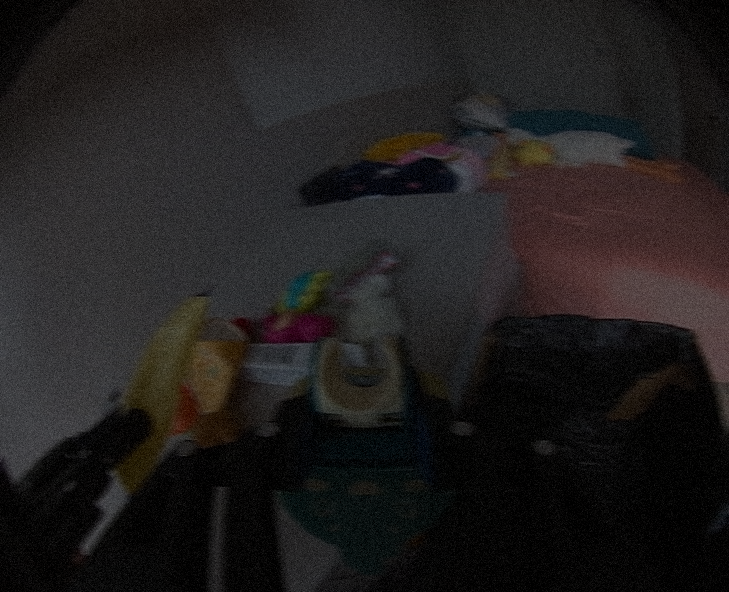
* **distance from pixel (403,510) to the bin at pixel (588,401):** 41.3 cm
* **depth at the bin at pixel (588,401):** 31.4 cm
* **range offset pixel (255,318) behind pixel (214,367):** 6.6 cm
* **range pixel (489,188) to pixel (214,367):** 113.7 cm
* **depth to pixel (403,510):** 7.9 cm
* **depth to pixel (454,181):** 59.3 cm
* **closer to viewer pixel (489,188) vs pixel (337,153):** pixel (337,153)
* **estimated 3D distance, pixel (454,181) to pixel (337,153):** 35.9 cm
